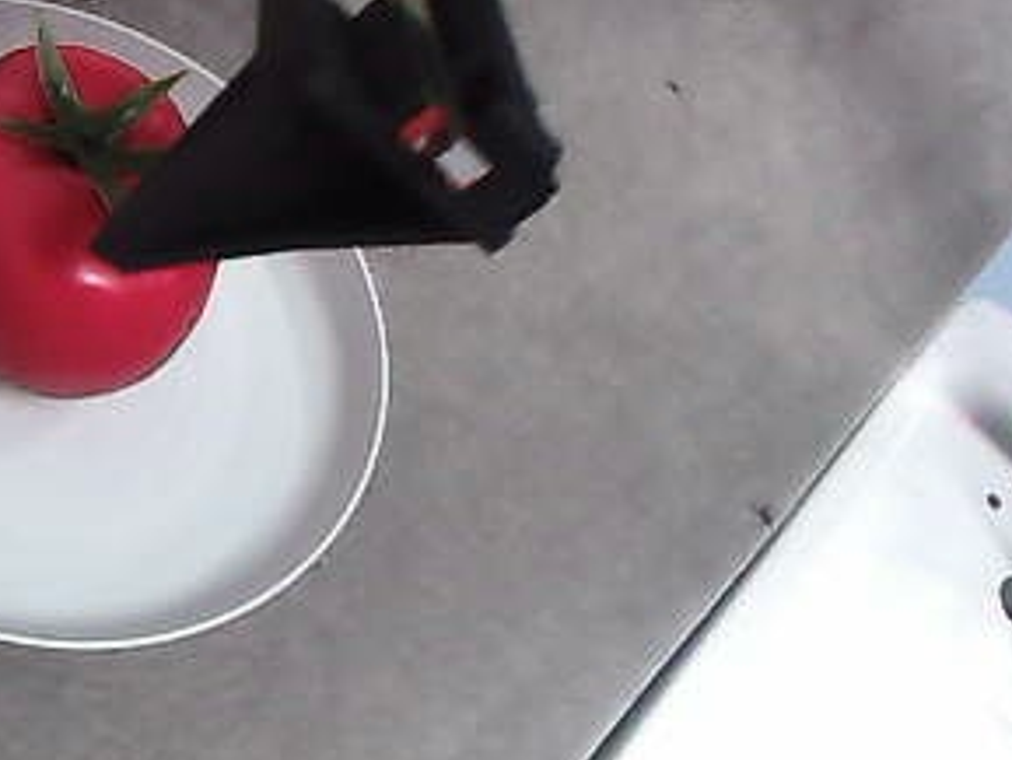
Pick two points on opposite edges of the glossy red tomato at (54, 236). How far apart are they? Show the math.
Physical span ≈ 8.2 cm
Edge pixels: (21, 47), (83, 396)
Apparent span = √((83 − 21)² + (396 − 47)²) = 354 px
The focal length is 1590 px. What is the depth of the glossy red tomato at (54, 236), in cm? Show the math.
Distance from the camera = focal length × physical span / apparent span = 1590 × 8.2 / 354 = 36.8 cm
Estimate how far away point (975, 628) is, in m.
0.534
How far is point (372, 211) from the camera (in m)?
0.329
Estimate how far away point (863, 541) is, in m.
0.529
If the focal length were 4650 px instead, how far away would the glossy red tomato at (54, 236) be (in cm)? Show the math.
Distance from the camera = focal length × physical span / apparent span = 4650 × 8.2 / 354 = 107.7 cm
